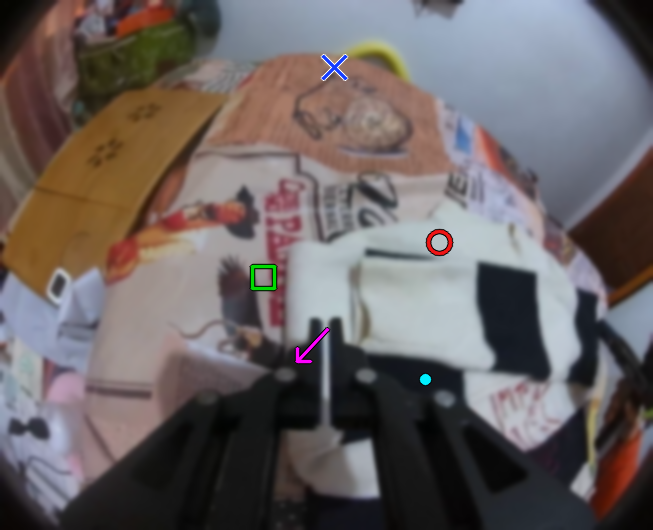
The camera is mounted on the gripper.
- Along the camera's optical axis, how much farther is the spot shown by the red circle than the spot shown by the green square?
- roughly 1.4 inches
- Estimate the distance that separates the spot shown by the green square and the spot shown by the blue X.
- roughly 19.4 inches
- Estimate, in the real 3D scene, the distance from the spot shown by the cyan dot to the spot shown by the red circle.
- roughly 5.5 inches
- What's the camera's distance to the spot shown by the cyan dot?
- roughly 6.4 inches
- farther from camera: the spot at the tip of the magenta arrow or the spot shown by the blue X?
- the spot shown by the blue X
